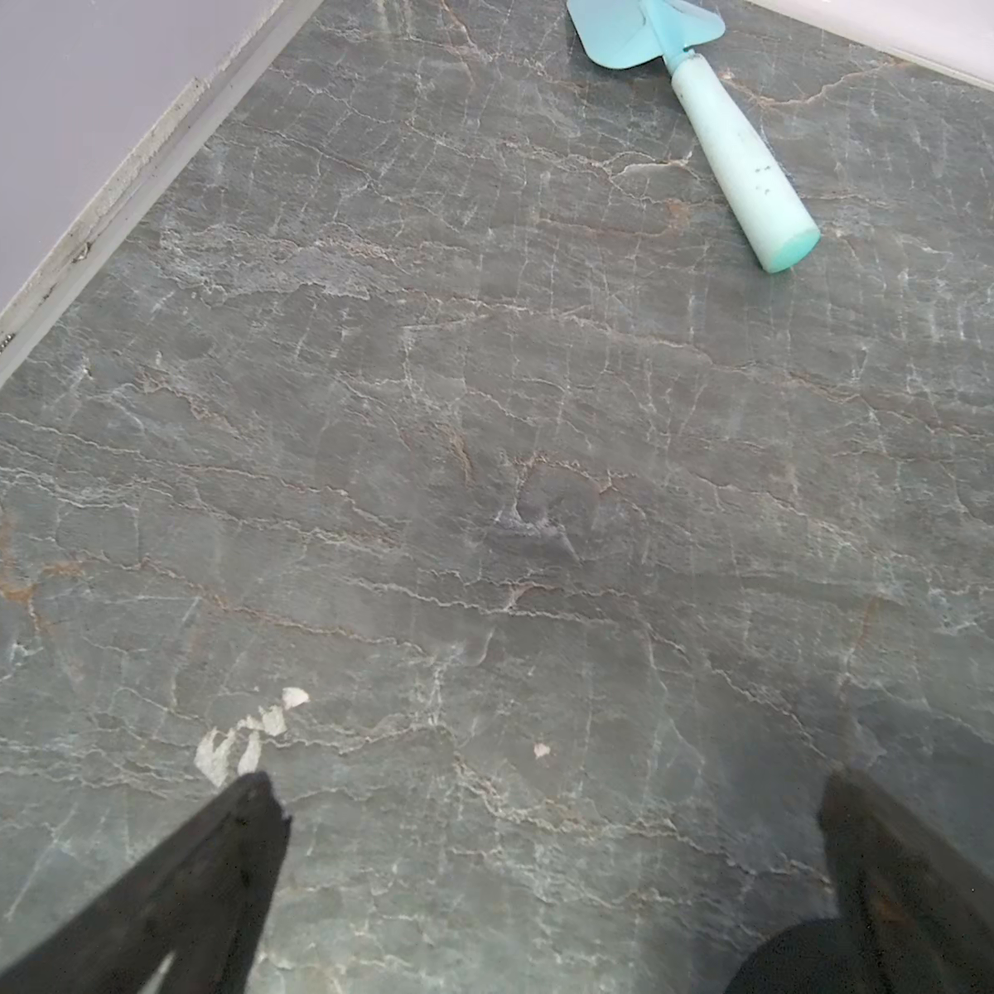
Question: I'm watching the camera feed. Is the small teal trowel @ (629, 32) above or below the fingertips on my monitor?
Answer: above

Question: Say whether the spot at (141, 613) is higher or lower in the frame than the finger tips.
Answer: higher

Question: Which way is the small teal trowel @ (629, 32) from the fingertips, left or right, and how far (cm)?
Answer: right: 4.4 cm

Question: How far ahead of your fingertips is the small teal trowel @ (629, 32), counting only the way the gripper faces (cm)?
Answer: 27.5 cm

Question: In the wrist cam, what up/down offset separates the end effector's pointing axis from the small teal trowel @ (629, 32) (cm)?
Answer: up: 15.1 cm

